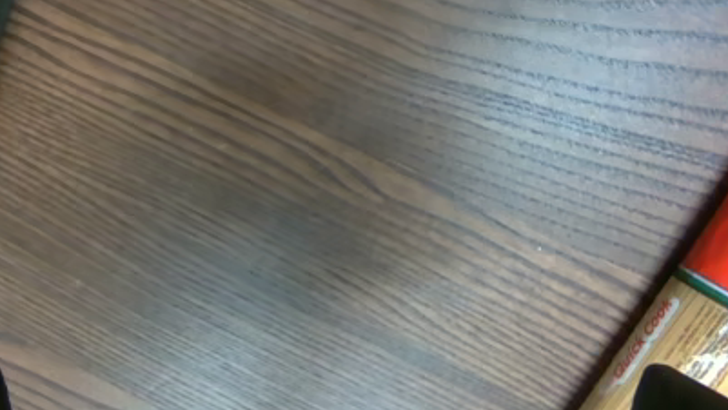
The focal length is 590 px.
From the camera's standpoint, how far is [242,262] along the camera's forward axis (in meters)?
0.272

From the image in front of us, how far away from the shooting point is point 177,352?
284 mm

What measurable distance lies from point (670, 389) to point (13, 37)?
0.922 feet

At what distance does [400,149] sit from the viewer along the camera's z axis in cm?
25.8

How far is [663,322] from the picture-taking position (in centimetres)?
25.8

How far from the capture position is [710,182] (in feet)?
0.839

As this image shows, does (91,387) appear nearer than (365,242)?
No

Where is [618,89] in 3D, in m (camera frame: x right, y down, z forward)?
(0.103, -0.047, 0.249)

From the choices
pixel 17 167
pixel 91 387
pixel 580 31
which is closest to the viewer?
pixel 580 31

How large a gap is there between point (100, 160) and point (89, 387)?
11.8 cm

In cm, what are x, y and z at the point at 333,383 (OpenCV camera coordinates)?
(-1.5, 8.5, 28.3)

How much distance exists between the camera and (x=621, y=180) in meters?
0.257

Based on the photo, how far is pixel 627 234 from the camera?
0.860ft

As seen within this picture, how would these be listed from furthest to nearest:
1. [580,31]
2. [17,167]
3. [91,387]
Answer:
[91,387], [17,167], [580,31]

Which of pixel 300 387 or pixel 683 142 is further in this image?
pixel 300 387

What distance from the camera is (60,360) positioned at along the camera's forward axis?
28.7 cm

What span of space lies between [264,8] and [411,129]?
82mm

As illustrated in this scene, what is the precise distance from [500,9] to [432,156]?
0.066 metres

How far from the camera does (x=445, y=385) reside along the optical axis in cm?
28.1

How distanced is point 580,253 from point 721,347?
0.063 meters

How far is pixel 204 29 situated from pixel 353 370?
0.559ft

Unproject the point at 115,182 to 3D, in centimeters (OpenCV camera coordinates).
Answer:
(-11.6, -1.1, 26.6)

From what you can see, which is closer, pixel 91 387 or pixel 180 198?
pixel 180 198
